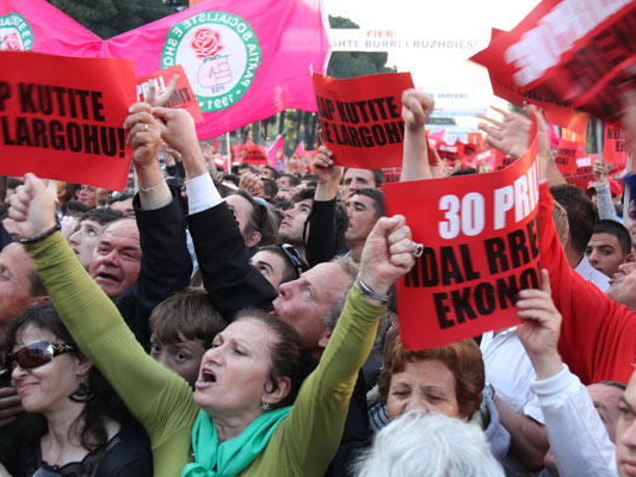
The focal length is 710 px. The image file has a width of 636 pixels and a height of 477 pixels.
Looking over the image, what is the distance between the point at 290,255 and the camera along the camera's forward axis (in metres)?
4.07

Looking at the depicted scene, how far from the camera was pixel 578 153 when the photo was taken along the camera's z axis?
32.1 feet

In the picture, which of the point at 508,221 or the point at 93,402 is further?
the point at 93,402

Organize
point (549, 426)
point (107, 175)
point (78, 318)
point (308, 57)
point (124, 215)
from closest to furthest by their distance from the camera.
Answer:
point (549, 426) → point (78, 318) → point (107, 175) → point (124, 215) → point (308, 57)

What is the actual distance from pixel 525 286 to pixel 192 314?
1412 mm

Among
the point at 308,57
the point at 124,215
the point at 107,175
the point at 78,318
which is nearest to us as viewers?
the point at 78,318

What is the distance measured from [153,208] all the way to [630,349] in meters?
2.02

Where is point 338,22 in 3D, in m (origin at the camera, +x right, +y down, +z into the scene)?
(1.98, -21.06, 69.29)

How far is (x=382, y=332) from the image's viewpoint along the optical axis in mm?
3250

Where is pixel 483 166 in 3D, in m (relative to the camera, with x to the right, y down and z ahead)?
(2.31, -1.00, 9.86)

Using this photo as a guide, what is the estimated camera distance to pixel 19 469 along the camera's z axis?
2822 mm

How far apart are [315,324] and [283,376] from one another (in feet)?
1.79

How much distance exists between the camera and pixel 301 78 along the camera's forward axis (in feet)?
26.9

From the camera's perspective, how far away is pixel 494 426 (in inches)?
98.3

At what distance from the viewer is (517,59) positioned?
2.42 m

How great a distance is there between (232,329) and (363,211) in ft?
8.28

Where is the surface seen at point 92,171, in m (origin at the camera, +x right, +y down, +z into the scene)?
(-0.95, -0.29, 3.04)

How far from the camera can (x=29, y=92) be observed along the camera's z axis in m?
3.04

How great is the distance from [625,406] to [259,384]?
126cm

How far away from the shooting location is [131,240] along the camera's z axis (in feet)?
12.4

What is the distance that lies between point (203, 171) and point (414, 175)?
1.02 meters

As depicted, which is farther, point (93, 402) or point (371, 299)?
point (93, 402)

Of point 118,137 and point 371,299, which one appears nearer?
point 371,299
